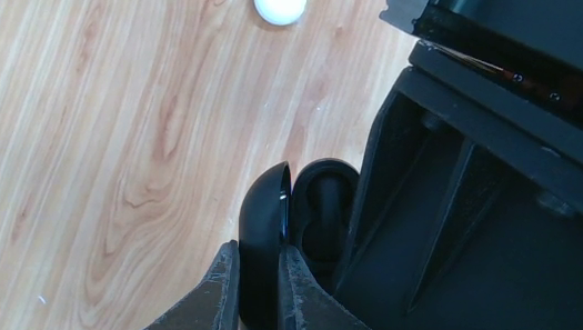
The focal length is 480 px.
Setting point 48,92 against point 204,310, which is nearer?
point 204,310

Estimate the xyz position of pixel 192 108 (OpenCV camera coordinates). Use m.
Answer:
(-0.076, -0.043, 0.369)

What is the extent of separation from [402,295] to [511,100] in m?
0.055

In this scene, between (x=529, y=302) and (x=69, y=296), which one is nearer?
(x=529, y=302)

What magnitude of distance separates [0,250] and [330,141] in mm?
261

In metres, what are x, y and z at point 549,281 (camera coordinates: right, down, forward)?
(0.055, 0.025, 0.103)

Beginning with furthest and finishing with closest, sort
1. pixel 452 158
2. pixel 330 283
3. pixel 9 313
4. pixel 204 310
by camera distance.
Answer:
pixel 9 313
pixel 330 283
pixel 452 158
pixel 204 310

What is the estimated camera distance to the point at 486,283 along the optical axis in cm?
11.1

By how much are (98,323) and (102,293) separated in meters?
0.022

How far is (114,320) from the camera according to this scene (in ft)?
1.124

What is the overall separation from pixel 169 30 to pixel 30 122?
0.126 m

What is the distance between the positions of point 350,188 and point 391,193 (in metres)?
0.021

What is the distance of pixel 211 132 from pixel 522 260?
0.948ft

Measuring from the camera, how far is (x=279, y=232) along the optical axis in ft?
0.435

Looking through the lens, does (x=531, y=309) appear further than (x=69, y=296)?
No

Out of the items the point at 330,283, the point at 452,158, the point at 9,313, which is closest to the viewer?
the point at 452,158

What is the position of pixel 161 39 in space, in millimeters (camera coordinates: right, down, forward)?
(-101, -96, 372)

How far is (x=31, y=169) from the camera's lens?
346mm

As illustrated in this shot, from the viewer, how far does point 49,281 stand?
1.111 ft

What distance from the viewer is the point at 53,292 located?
338 millimetres

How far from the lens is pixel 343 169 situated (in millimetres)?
148

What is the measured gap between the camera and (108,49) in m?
0.365

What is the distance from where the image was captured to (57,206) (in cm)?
34.6
